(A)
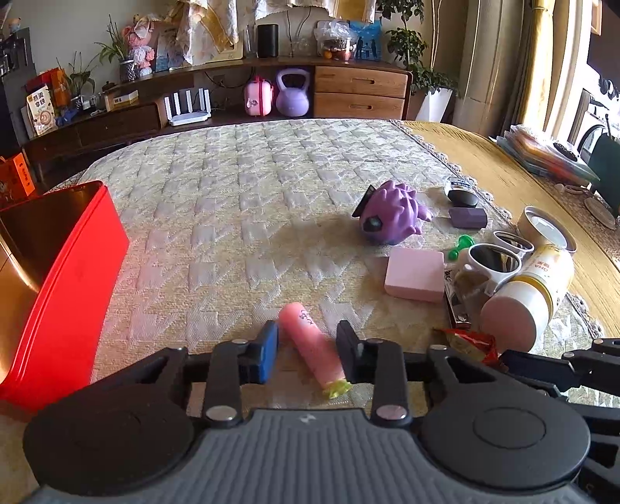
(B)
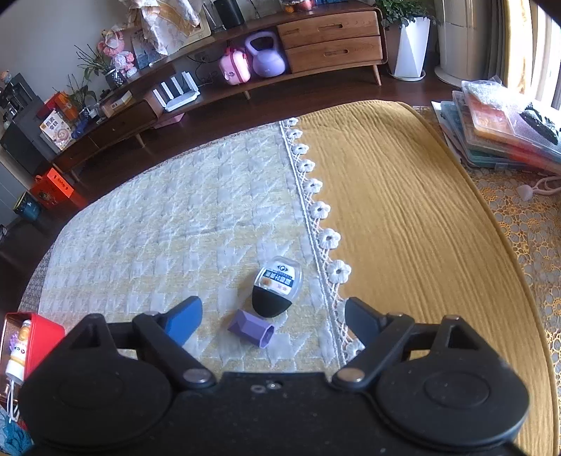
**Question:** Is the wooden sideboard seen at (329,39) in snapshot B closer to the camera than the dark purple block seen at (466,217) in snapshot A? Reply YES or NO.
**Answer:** NO

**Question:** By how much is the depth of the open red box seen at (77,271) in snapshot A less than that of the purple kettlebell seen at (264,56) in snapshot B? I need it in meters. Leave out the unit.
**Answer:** 0.951

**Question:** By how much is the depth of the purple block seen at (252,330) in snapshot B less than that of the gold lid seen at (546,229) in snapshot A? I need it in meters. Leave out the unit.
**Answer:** 0.031

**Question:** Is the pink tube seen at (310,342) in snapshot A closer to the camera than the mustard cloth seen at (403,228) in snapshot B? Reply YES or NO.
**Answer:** YES

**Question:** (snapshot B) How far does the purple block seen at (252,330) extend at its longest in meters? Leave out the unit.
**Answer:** 0.035

